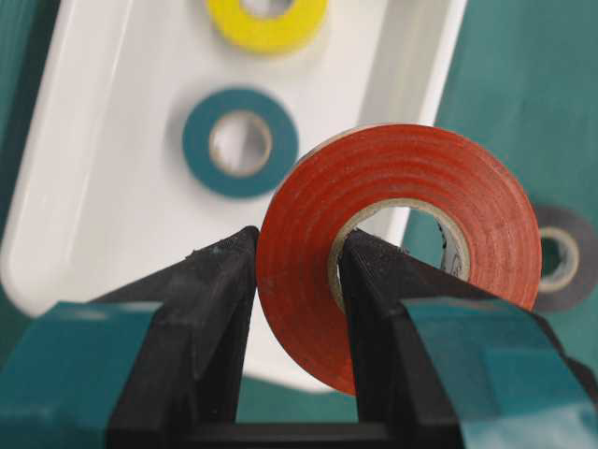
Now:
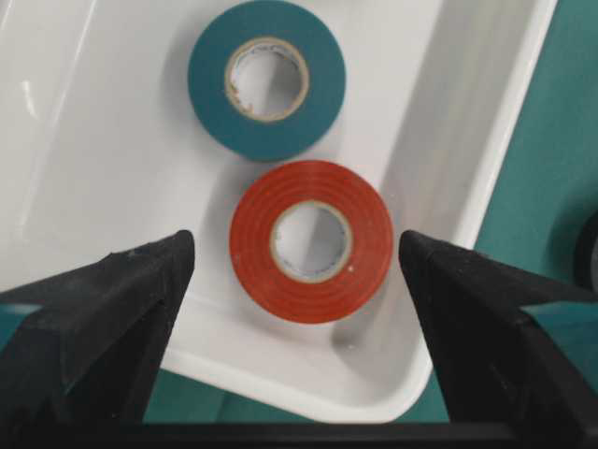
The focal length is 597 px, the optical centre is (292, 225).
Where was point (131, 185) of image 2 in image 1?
[144, 222]
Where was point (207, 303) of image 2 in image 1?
hidden
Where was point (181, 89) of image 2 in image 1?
[178, 149]
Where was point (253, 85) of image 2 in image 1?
[231, 145]
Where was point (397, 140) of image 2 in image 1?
hidden
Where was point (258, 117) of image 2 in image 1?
[235, 170]
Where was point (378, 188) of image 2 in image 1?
hidden
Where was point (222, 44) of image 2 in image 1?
[207, 117]
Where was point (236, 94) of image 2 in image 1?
[219, 153]
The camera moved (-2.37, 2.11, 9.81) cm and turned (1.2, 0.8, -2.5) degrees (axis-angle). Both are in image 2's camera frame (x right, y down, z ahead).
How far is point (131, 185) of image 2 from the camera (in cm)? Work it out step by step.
Match in image 1: (144, 222)
Lens distortion: small
Without the rotation = (144, 222) rotated by (-1.2, -0.8, 2.5) degrees = (135, 228)
Disparity in y = 228 - 185 = 43 px
Pixels from centre = 228 - 225 = 3 px
Depth = (focal length · move down - pixels from centre · move ahead) / disparity = (597 · 2.11 - 3 · 9.81) / 43 = (1259.67 - 29.43) / 43 = 1230.24 / 43 = 28.6 cm
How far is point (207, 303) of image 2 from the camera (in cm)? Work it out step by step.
Match in image 1: hidden, so can't triangulate
Depth ≈ 29.3 cm
